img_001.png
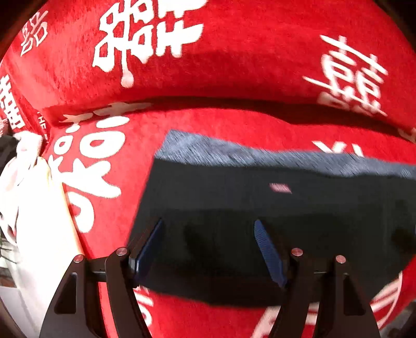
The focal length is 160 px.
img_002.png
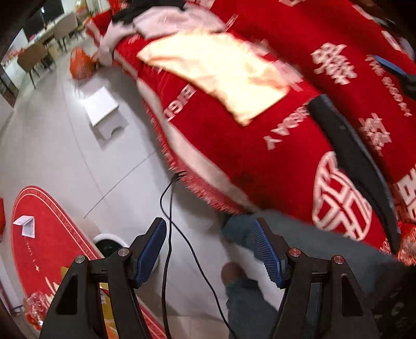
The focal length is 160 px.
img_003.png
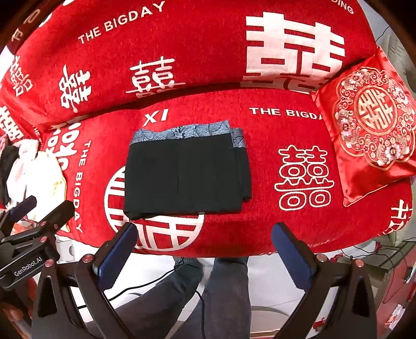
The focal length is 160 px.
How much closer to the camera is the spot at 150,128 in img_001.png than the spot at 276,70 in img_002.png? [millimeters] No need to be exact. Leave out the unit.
182
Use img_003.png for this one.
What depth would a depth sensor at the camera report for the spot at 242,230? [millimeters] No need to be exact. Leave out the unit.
368
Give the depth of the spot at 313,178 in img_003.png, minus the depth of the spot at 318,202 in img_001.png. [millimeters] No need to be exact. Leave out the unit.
204
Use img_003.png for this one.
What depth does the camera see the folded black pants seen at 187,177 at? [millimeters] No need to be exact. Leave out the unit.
336
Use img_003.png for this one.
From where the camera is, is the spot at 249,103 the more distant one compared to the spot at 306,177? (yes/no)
Yes
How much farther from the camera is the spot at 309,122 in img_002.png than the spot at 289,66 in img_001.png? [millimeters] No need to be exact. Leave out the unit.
236
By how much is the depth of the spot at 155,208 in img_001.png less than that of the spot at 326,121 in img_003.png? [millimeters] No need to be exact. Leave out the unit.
222
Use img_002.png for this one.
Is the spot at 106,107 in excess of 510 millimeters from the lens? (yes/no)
Yes
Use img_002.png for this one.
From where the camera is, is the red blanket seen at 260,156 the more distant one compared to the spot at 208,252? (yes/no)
No
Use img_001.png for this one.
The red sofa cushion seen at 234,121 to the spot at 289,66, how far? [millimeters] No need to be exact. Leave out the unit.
124
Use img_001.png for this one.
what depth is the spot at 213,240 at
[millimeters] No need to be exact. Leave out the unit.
149
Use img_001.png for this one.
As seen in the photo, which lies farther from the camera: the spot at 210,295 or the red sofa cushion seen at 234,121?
red sofa cushion seen at 234,121
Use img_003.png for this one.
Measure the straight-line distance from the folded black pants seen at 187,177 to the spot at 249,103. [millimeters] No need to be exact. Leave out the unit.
313
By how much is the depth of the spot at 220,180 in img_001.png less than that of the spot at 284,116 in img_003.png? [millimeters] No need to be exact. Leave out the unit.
250
